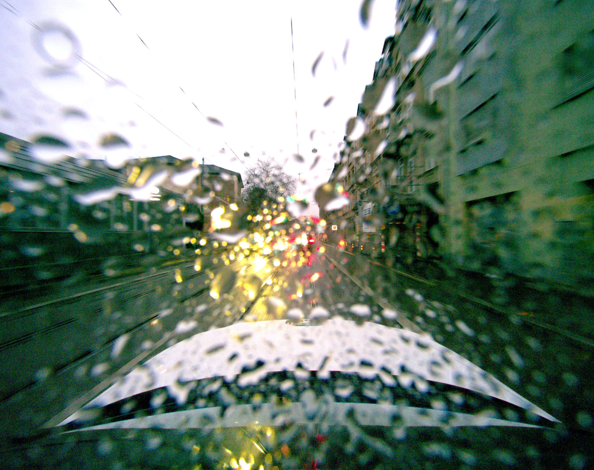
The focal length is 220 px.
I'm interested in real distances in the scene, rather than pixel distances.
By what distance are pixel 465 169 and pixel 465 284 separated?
17.4ft

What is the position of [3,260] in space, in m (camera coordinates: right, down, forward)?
(-12.82, 1.11, 9.99)

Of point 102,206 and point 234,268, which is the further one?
point 102,206

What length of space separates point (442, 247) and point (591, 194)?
221 inches

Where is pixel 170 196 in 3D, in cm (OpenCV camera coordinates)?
(-1258, -373, 2251)

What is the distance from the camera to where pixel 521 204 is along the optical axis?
6.97m

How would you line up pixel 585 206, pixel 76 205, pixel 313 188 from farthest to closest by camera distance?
pixel 313 188 → pixel 76 205 → pixel 585 206

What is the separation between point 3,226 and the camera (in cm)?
999

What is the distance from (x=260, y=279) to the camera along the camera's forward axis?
7.73m

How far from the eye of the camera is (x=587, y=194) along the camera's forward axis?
18.4ft

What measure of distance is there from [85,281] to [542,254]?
14.8 metres

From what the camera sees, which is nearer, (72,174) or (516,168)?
(516,168)

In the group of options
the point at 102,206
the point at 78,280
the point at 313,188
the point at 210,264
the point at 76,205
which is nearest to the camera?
the point at 78,280

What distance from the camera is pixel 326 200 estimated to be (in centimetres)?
6854

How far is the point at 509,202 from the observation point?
7.71m

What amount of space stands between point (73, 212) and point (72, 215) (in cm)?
50

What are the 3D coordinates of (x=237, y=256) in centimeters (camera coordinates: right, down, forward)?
(-435, 157, 1636)

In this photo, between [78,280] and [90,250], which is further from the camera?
[90,250]

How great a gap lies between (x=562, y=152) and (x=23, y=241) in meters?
20.6

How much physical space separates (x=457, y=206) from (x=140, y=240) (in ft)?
70.1

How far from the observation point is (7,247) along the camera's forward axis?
10.1 m

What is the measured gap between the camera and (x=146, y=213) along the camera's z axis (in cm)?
1888

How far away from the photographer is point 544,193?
6.31 metres
